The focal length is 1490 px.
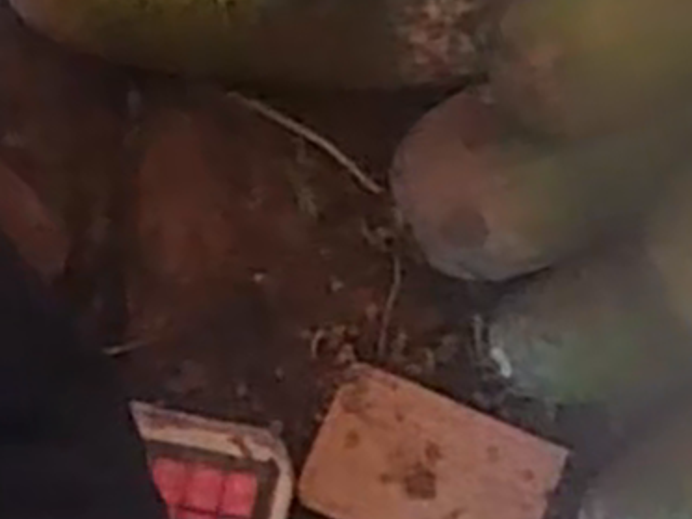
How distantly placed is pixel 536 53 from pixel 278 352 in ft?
0.631

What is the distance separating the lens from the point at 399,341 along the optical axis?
0.609 metres

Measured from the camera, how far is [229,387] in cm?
61.9

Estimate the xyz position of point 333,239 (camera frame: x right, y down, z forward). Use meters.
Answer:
(-0.005, -0.008, 0.615)

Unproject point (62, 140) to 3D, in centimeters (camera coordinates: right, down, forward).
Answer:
(-12.0, -5.0, 62.1)

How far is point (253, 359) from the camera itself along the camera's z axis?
61.8cm

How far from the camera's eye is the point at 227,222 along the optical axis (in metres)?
0.615

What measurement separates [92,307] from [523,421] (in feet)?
0.589

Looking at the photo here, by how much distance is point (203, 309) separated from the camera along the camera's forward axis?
619 mm

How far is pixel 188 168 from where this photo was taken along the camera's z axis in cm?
61.6

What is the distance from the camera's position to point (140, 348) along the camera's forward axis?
618 mm

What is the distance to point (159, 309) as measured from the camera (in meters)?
0.620

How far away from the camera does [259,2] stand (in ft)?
1.795

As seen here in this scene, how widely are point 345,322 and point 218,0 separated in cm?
14.4

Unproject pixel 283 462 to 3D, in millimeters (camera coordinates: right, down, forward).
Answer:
(-25, 79, 588)

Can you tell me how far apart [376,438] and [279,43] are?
16.4 centimetres
